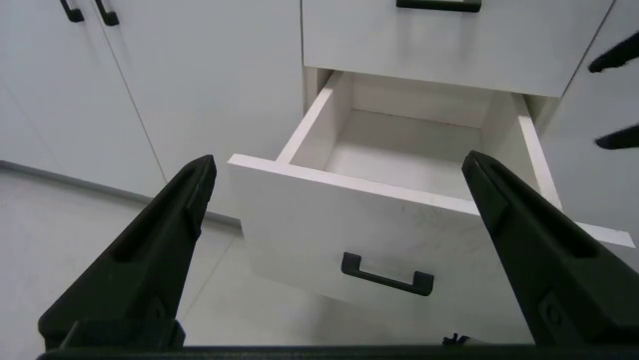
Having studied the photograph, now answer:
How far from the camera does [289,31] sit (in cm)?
49.6

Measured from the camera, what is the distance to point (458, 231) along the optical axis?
0.312 m

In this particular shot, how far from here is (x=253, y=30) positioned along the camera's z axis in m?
0.510

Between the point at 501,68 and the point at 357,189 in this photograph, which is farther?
the point at 501,68

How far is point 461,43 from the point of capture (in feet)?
1.448

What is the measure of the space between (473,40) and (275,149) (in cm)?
38.0

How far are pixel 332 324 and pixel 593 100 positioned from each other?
0.621 m

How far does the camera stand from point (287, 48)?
20.20 inches

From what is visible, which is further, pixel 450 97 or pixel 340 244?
pixel 450 97

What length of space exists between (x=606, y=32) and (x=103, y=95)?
85.3 cm

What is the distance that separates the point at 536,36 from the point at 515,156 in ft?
0.516

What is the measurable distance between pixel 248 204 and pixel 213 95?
325 millimetres

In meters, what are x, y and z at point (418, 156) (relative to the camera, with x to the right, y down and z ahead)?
(0.193, -0.057, 0.627)

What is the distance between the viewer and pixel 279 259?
16.59 inches

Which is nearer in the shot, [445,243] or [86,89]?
[445,243]

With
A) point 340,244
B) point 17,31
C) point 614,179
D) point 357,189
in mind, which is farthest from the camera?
point 17,31

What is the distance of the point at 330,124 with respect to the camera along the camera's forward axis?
0.578 meters

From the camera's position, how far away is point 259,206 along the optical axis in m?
0.367

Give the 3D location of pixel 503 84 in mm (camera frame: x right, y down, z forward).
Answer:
(261, -143, 458)

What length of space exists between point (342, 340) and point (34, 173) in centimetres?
111.7

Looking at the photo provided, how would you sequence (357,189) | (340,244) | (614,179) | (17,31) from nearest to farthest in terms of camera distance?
(357,189) < (340,244) < (614,179) < (17,31)

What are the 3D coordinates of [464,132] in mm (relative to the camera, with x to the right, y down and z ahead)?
(302, -110, 673)

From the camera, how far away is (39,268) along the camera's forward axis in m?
0.836
